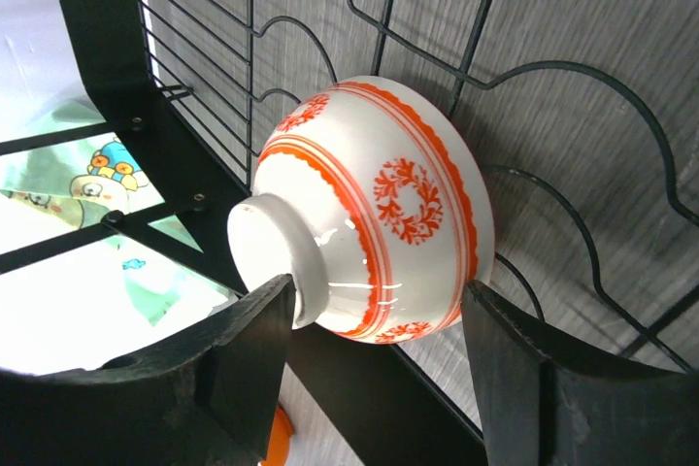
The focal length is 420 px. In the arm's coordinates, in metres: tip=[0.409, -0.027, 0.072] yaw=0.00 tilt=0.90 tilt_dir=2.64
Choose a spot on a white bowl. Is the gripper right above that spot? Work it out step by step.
White bowl: at (365, 216)
Spot straight below the gripper: (376, 289)
Gap right in the picture ≈ 0.004 m
Gap up in the picture ≈ 0.033 m
Picture right, in the arm's axes = (cos(yaw), sin(yaw)) = (cos(0.00), sin(0.00)) = (1.000, 0.000)
Picture up, in the arm's axes = (-sin(yaw), cos(yaw)) = (0.000, 1.000)
Move = gap right * picture right + gap up * picture up = 0.004 * (1.000, 0.000) + 0.033 * (0.000, 1.000) = (0.004, 0.033) m
Target = tip + move = (0.409, -0.027) + (0.004, 0.033) = (0.413, 0.006) m
Distance to move = sqrt(0.004^2 + 0.033^2) = 0.033 m
Lined up (within 0.02 m)? 0.033 >= 0.02, so no
